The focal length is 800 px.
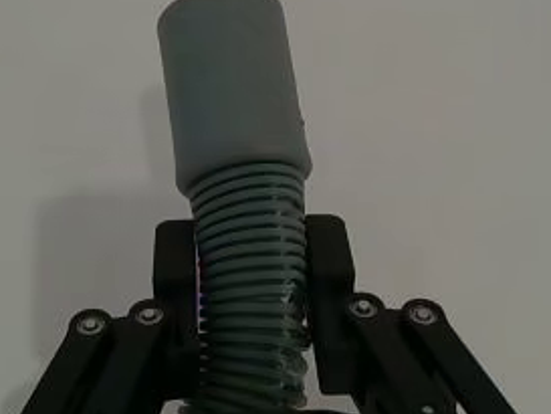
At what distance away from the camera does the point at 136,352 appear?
0.145 meters

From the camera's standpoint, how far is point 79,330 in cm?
14.8

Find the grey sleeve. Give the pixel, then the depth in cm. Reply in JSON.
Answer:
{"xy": [231, 73], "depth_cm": 17.0}

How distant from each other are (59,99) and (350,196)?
88mm

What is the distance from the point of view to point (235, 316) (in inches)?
6.30

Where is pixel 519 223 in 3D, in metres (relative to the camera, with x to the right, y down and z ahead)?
(0.065, 0.004, 0.218)

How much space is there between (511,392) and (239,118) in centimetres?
9.4

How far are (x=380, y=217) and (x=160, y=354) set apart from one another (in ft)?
0.283

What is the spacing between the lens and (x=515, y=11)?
0.840ft

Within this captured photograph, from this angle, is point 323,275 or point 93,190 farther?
point 93,190

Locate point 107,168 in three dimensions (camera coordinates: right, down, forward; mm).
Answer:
(-46, -11, 216)

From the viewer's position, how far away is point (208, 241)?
165mm

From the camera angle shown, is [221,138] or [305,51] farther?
[305,51]

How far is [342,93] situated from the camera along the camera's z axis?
0.770 ft

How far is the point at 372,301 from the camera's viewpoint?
157 mm

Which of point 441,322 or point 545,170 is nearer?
point 441,322

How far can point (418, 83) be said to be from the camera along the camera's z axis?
239 millimetres

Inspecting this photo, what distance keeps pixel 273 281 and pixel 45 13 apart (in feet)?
0.427
